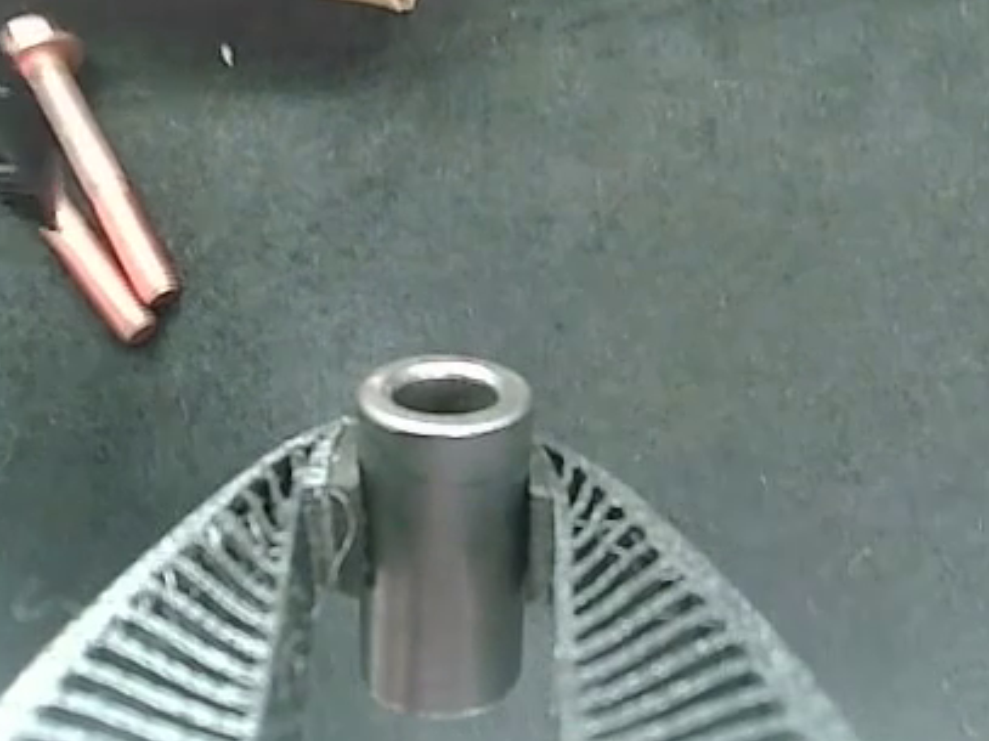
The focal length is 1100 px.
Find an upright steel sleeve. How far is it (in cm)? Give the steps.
Position in the image: (441, 538)
Edge pixels: (368, 538), (528, 532)
Size in the image = √((528 − 368)² + (538 − 532)²) = 160 px
Physical size ≈ 1.8 cm
Depth = focal length × physical size / size in the image = 1100 × 1.8 / 160 = 12.4 cm
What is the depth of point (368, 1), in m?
0.266
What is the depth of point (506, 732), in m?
0.221
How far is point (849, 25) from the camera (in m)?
0.245
